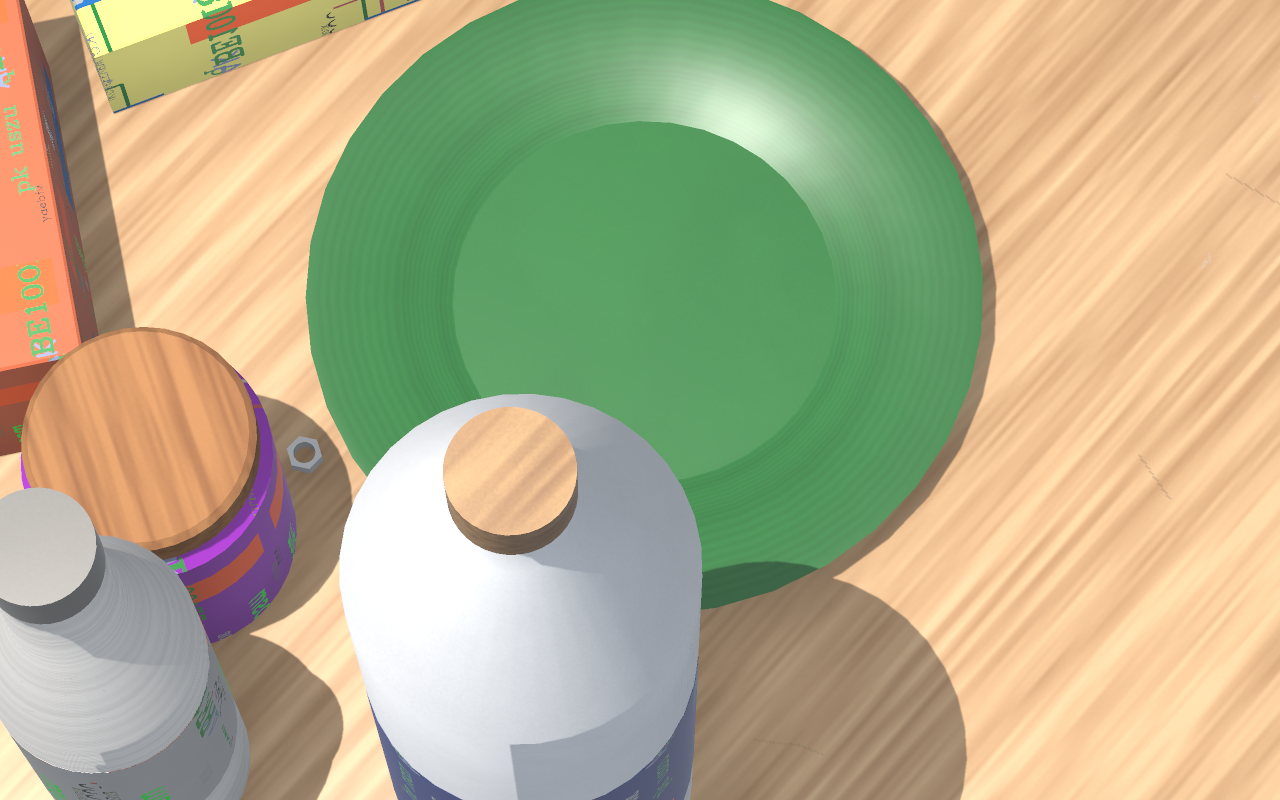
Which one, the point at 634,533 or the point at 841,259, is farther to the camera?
the point at 841,259

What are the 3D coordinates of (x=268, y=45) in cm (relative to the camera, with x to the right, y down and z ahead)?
(-11.7, -11.2, 122.7)

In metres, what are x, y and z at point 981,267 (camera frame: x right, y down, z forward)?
(0.105, -0.041, 1.197)

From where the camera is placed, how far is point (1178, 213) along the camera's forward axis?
1.22m

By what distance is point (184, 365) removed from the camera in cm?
109.3

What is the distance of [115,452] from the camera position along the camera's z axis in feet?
3.56

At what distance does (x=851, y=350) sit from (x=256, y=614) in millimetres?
199

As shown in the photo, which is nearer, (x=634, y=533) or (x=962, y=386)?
(x=634, y=533)

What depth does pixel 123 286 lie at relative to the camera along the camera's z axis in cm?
121.2

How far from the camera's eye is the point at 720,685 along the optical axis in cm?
117.2

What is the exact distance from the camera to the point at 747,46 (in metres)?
1.22

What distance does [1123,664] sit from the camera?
1.17m

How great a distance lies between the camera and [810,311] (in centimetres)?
120.5

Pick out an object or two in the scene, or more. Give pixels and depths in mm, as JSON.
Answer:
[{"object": "bottle", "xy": [108, 664], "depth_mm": 997}, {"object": "plate", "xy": [662, 261], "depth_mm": 1210}]

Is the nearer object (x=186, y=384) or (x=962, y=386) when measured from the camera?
(x=186, y=384)

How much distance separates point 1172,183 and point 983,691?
176 millimetres

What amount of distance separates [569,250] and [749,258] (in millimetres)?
56

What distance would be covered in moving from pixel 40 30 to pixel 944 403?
312mm
